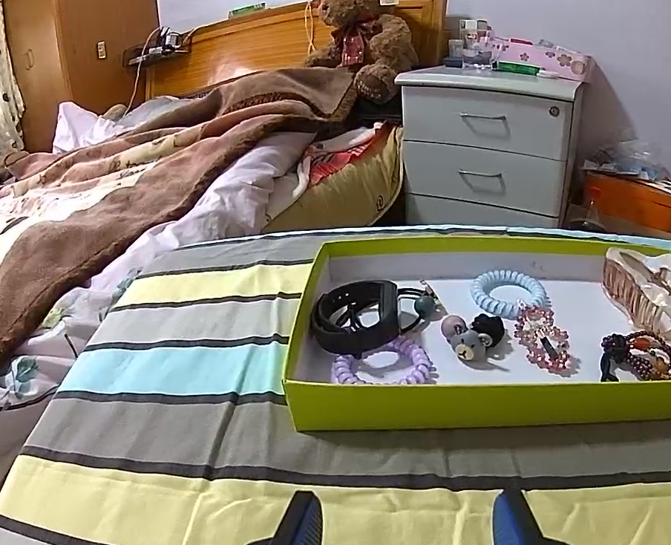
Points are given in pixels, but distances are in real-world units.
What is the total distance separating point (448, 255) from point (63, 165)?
4.783ft

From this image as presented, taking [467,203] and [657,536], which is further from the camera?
[467,203]

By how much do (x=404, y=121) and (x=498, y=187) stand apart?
0.895 feet

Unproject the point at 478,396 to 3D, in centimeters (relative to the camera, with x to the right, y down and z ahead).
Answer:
(6.6, 5.6, 19.8)

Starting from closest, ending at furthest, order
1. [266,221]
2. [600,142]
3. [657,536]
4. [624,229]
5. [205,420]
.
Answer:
[657,536], [205,420], [266,221], [624,229], [600,142]

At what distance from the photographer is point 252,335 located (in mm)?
302

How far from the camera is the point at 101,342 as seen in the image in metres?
0.33

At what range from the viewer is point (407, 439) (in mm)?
212

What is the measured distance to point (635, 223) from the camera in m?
1.05

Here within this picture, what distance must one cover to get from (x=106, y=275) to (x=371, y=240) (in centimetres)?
40.4

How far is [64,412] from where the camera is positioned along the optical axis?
26.2 cm

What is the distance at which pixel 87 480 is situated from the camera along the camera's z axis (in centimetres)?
21.1

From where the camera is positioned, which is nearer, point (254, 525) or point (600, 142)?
point (254, 525)

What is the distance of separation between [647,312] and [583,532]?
0.16 metres

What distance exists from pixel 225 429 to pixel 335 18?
3.984 ft

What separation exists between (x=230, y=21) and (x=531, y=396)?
194.0 cm

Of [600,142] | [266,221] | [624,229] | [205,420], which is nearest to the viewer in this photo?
[205,420]

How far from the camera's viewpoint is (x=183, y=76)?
6.261ft

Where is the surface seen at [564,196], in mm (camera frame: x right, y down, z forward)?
(526, -204, 979)

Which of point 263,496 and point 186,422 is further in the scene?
point 186,422

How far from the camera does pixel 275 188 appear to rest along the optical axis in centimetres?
87.9

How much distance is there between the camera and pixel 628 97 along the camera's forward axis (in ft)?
3.64

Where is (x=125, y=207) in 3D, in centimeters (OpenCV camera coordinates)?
(-41.0, -14.5, 82.8)
